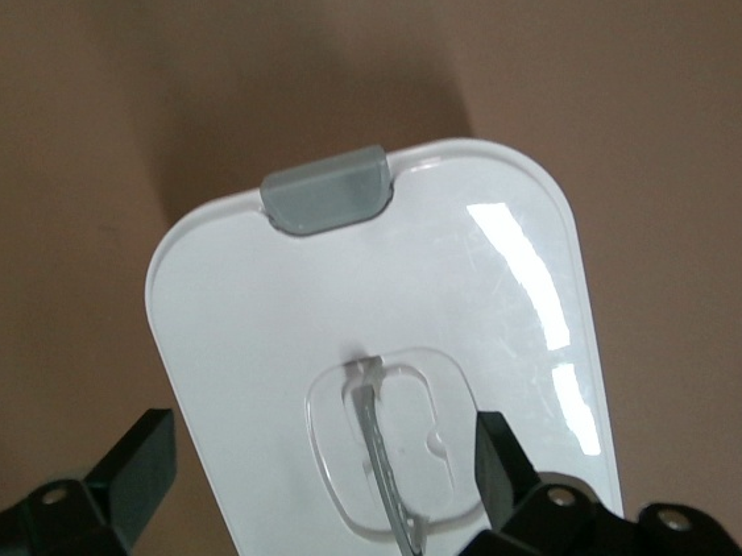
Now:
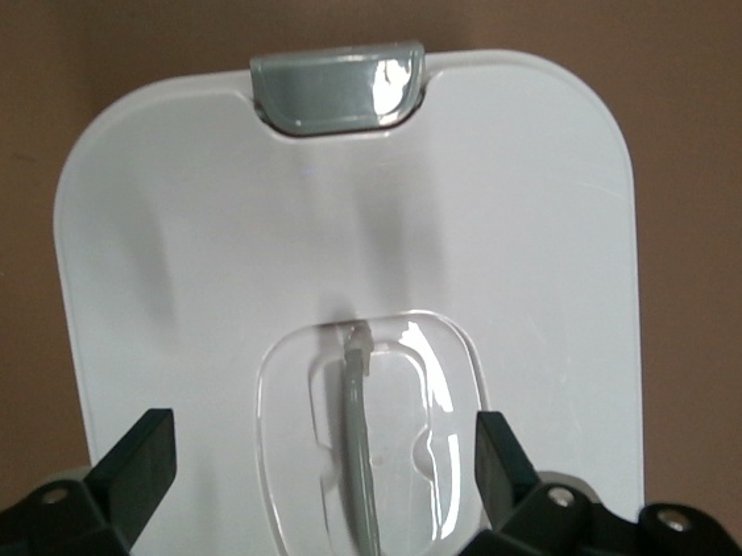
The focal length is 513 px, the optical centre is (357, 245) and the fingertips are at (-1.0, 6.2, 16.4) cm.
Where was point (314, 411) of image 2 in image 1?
[350, 421]
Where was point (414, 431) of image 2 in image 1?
[425, 427]
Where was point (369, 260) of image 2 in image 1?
[371, 314]
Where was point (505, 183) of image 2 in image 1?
[467, 246]
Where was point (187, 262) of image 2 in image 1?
[242, 333]
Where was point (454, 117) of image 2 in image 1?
[418, 203]
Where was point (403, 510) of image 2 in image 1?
[425, 483]
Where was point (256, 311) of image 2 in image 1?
[296, 359]
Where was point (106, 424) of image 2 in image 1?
[209, 449]
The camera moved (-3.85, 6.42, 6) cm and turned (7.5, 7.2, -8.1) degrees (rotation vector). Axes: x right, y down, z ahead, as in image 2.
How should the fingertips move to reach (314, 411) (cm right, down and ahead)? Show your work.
Match in image 1: (350, 421)
Lens distortion: small
Corrected for the turn = (350, 421) rotated by (-7.5, -7.2, 8.1) degrees = (251, 495)
Shift in y = 495 - 411 = 84 px
Pixels from centre = 495 - 245 = 250 px
Depth = (focal length * move down - pixels from centre * move ahead) / shift = (513 * 6.42 - 250 * 6) / 84 = (3293.46 - 1500) / 84 = 1793.46 / 84 = 21.4 cm
Right of the camera = (x - centre x) * depth / focal length = (314 - 357) * 21.4 / 513 = -1.8 cm
Down from the camera = (y - centre y) * depth / focal length = (411 - 245) * 21.4 / 513 = 6.9 cm
From the fingertips = (right, down, depth) - fingertips = (-1.8, 6.9, 21.4) - (-1.0, 6.2, 16.4) = (-0.8, 0.7, 5.0) cm
Would the fingertips close on that exact spot? no
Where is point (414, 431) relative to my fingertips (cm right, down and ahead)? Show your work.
Match in image 1: (425, 427)
Lens distortion: small
Corrected for the turn = (425, 427) rotated by (-7.5, -7.2, 8.1) degrees = (330, 509)
Shift in x = 330 - 414 = -84 px
Pixels from centre = 330 - 357 = -27 px
Depth = (focal length * move right - pixels from centre * move ahead) / shift = (513 * (-3.85) - (-27) * 6) / (-84) = (-1975.05 - (-162)) / (-84) = -1813.05 / (-84) = 21.6 cm
Right of the camera = (x - centre x) * depth / focal length = (414 - 357) * 21.6 / 513 = 2.4 cm
Down from the camera = (y - centre y) * depth / focal length = (431 - 245) * 21.6 / 513 = 7.8 cm
From the fingertips = (right, down, depth) - fingertips = (2.4, 7.8, 21.6) - (-1.0, 6.2, 16.4) = (3.4, 1.6, 5.2) cm
Would the fingertips close on that exact spot? no
